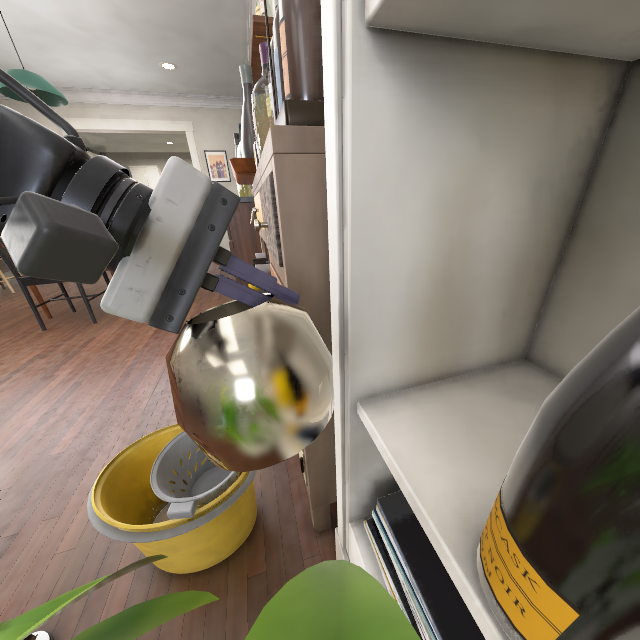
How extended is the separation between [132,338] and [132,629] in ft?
7.263

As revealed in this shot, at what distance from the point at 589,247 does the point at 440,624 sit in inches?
18.94

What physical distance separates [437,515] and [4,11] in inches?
178.43

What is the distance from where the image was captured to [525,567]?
12.7cm

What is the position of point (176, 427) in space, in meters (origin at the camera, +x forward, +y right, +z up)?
(0.732, -0.432, -0.324)

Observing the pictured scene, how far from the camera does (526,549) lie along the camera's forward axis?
126mm

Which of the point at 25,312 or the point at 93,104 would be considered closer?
the point at 25,312

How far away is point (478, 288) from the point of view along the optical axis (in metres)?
0.319

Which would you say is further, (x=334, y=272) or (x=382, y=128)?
(x=334, y=272)

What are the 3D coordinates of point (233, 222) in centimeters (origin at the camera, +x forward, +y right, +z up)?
(115.5, -41.1, 46.4)

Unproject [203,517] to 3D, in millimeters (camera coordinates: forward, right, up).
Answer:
(522, -250, -424)

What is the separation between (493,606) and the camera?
0.509 feet

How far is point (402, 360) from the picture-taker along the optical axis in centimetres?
33.2

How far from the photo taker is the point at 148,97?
3716 millimetres

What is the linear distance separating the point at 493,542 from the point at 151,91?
565.9cm

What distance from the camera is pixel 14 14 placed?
2.186 meters

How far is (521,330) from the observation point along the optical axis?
0.377 m

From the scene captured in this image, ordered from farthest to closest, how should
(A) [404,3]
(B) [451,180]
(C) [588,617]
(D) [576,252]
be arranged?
1. (D) [576,252]
2. (B) [451,180]
3. (A) [404,3]
4. (C) [588,617]

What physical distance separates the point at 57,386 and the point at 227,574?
1.466 metres

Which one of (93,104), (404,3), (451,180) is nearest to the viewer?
(404,3)

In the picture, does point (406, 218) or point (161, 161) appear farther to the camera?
point (161, 161)

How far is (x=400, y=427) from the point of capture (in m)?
0.294

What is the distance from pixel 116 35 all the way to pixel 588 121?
4249 mm
